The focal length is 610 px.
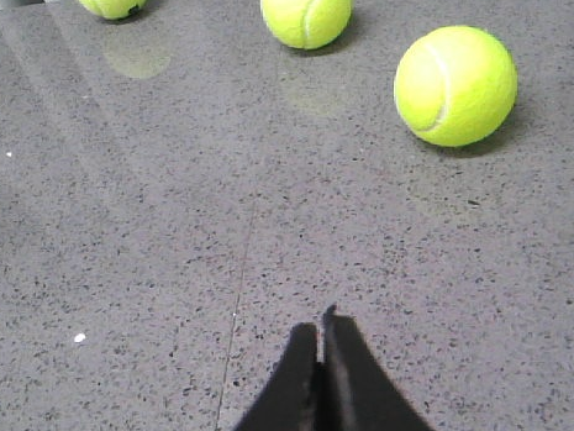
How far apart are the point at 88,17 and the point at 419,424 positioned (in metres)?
0.59

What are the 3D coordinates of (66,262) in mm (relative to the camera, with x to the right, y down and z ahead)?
(-125, 26, 352)

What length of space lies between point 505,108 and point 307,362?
273 mm

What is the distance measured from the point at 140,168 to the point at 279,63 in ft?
0.45

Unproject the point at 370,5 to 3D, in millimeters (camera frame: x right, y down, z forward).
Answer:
(70, -174, 500)

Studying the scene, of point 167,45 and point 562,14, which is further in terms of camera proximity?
point 167,45

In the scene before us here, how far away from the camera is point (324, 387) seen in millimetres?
92

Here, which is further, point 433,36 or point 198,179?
point 198,179

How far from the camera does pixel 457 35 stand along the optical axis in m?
0.32

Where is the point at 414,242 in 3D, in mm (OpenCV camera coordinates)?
(65, 14, 310)

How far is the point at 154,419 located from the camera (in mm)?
270

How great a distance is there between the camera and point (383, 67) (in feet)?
1.41

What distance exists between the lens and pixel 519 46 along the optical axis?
1.364 feet

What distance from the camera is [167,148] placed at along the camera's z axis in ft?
1.35

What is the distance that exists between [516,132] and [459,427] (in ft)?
0.61

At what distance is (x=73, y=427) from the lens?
10.85 inches

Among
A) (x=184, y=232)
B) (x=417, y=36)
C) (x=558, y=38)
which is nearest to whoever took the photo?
(x=184, y=232)

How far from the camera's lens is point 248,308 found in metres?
0.30

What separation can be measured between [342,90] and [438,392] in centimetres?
23.4

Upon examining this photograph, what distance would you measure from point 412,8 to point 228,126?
0.19 metres

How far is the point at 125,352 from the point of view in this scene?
0.978 ft

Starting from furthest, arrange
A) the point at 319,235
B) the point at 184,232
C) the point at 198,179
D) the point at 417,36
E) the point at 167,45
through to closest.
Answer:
the point at 167,45, the point at 417,36, the point at 198,179, the point at 184,232, the point at 319,235
